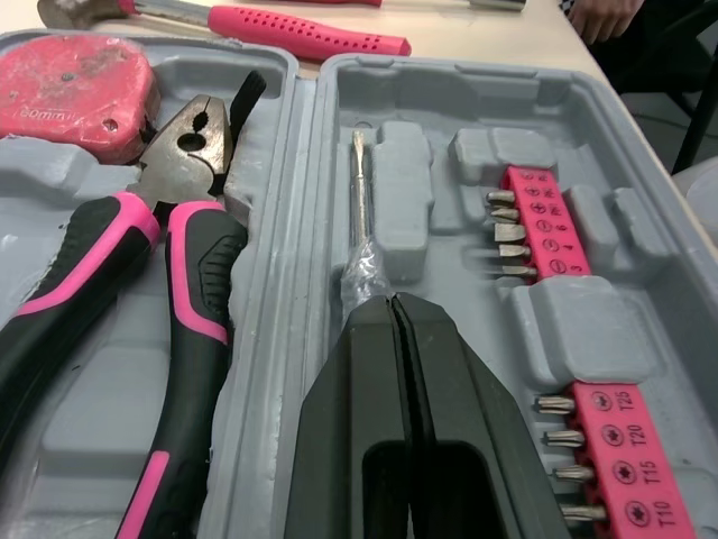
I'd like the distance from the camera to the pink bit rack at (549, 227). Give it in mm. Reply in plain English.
Close to 130mm.
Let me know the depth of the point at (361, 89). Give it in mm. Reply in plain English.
Estimated at 175mm.
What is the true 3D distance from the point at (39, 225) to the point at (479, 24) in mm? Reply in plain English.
Around 233mm, point to point.
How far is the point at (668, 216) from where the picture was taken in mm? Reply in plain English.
About 130mm from the camera.
